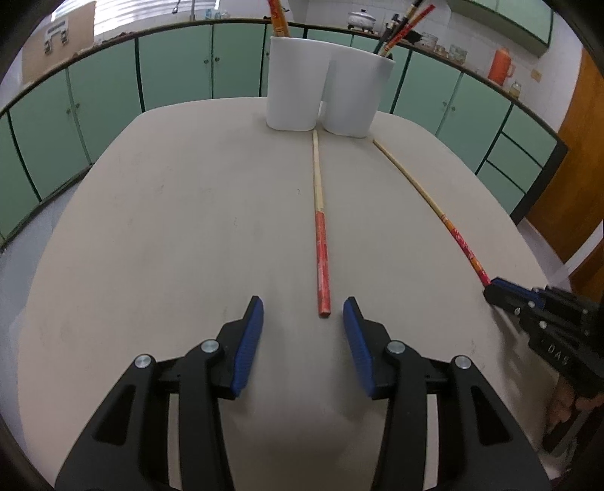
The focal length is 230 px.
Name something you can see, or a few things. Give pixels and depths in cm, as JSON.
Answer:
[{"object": "white double-cup plastic utensil holder", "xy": [327, 94], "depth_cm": 24.1}, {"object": "beige oval table", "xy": [170, 227], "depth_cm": 15.1}]

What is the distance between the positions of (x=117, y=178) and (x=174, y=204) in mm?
102

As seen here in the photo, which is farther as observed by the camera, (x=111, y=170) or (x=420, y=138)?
(x=420, y=138)

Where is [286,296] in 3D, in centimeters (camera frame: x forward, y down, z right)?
(13.1, 2.8, -1.0)

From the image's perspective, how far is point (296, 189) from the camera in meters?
0.194

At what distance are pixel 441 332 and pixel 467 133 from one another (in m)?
1.552

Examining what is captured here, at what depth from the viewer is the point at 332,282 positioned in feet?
0.462

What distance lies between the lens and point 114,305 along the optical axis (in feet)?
0.351

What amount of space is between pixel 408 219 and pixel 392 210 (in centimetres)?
1.6

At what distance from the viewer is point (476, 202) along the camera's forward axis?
0.240 m

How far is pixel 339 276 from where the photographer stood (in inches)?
5.68

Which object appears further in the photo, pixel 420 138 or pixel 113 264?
pixel 420 138

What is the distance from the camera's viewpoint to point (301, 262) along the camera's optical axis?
0.484 ft

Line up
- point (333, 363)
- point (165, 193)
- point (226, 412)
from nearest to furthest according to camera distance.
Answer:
1. point (226, 412)
2. point (333, 363)
3. point (165, 193)

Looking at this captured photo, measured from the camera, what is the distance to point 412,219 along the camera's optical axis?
191 millimetres

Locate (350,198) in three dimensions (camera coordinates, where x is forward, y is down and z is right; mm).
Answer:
(196, -43, 41)

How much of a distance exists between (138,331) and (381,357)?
0.126 m

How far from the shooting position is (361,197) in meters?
0.199
